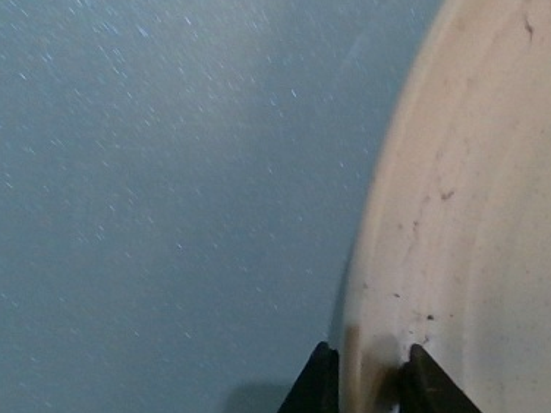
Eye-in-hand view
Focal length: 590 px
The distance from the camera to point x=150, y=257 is 4.8 inches.
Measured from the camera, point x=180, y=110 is 4.8 inches away.
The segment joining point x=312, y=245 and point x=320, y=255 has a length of 0.1 inches.
